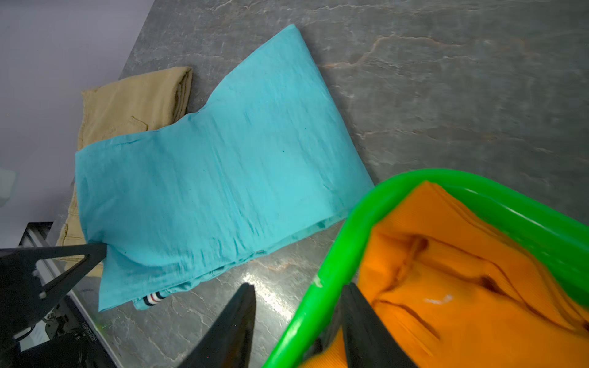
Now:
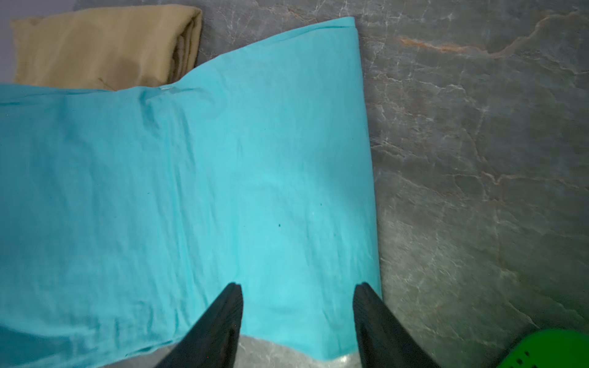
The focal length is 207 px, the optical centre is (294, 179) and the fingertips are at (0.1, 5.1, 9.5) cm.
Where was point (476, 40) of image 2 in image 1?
[343, 58]
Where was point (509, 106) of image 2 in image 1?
[364, 92]
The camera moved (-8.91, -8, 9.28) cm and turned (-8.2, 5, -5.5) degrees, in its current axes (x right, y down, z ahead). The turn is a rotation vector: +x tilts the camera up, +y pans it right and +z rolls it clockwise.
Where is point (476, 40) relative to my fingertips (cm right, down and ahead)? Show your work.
Match in image 1: (343, 58)
Lens distortion: small
Corrected for the turn = (343, 58) rotated by (8.2, -5, 5.5) degrees = (342, 23)
Disparity in x = 342 − 476 = -134 px
Pixels from centre = 342 − 294 = 48 px
Depth = (focal length × move right − pixels from centre × move ahead) ÷ disparity = (207 × (-8.91) − 48 × 9.28) ÷ (-134) = (-1844.37 − 445.44) ÷ (-134) = -2289.81 ÷ (-134) = 17.1 cm
Right of the camera ≈ 15.1 cm
Down from the camera ≈ -10.8 cm
Offset = (right, down, depth) − fingertips = (15.1, -10.8, 17.1) − (0.1, 5.1, 9.5) = (15.0, -15.9, 7.6) cm
If I closed now, would that point be between the fingertips? no
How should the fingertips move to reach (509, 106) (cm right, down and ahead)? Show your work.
Match in image 1: (364, 92)
Lens distortion: small
Corrected for the turn = (364, 92) rotated by (8.2, -5, 5.5) degrees = (358, 65)
Disparity in x = 358 − 509 = -151 px
Pixels from centre = 358 − 294 = 64 px
Depth = (focal length × move right − pixels from centre × move ahead) ÷ disparity = (207 × (-8.91) − 64 × 9.28) ÷ (-151) = (-1844.37 − 593.92) ÷ (-151) = -2438.29 ÷ (-151) = 16.1 cm
Right of the camera ≈ 16.7 cm
Down from the camera ≈ -5.4 cm
Offset = (right, down, depth) − fingertips = (16.7, -5.4, 16.1) − (0.1, 5.1, 9.5) = (16.6, -10.5, 6.6) cm
If I closed now, would that point be between the fingertips? no
